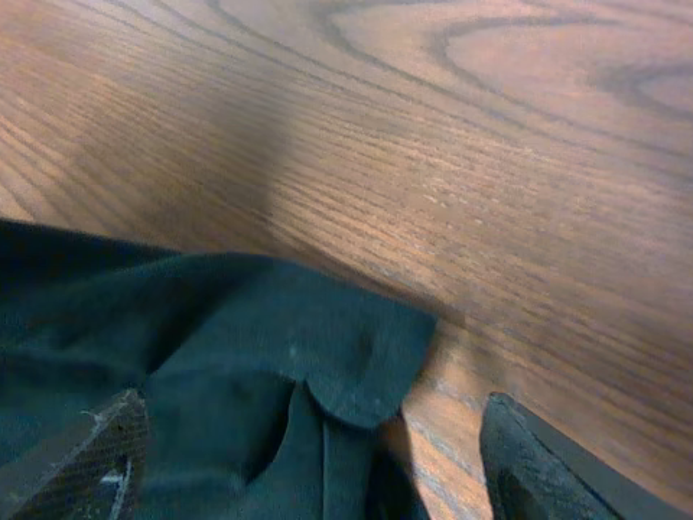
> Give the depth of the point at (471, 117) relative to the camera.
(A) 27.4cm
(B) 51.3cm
(A)
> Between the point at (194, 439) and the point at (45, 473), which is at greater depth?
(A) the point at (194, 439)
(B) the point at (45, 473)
(A)
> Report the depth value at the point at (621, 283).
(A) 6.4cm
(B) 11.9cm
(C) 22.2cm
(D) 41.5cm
(C)
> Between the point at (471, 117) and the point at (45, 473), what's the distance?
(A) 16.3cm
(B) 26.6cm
(B)
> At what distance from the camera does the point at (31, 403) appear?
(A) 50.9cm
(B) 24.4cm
(B)
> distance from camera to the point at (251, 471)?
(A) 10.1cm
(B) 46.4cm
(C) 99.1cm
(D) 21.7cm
(D)
